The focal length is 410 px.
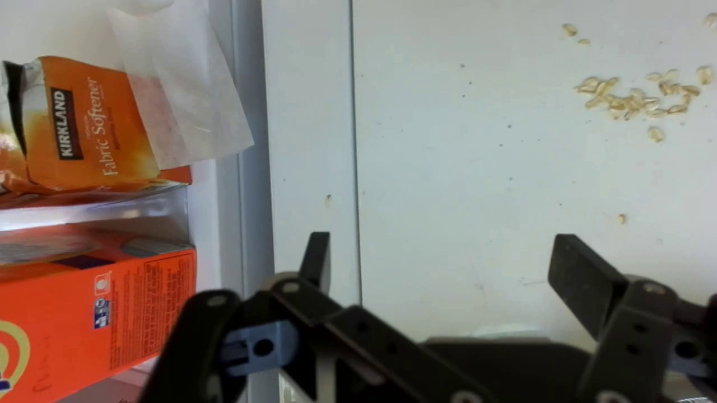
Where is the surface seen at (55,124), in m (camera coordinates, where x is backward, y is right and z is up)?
(-0.311, -0.232, 0.060)

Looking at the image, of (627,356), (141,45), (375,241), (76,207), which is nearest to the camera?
(627,356)

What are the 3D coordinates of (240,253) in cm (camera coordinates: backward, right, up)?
(-44.3, -13.0, -5.5)

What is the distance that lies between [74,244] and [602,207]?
1.494ft

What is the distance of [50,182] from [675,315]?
375mm

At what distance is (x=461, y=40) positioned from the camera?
304 millimetres

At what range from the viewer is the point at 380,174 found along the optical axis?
33.9 centimetres

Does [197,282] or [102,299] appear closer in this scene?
[102,299]

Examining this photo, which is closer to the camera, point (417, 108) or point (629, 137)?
point (629, 137)

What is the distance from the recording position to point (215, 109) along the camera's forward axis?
0.394 metres

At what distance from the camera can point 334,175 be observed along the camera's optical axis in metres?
0.358

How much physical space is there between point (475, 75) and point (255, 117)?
211 mm

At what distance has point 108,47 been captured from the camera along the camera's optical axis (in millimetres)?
464

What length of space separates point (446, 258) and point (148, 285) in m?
0.268

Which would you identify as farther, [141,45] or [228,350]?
[141,45]

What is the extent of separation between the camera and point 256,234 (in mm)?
456

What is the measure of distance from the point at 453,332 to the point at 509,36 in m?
0.224

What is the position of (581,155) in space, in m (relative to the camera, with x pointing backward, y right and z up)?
(-0.276, 0.148, 0.032)

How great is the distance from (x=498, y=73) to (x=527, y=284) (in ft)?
0.505

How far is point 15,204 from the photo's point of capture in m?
0.371

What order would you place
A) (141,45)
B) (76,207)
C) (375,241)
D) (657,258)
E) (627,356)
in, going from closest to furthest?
(627,356) → (657,258) → (375,241) → (141,45) → (76,207)

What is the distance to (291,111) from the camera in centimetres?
36.9

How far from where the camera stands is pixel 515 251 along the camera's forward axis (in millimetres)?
299
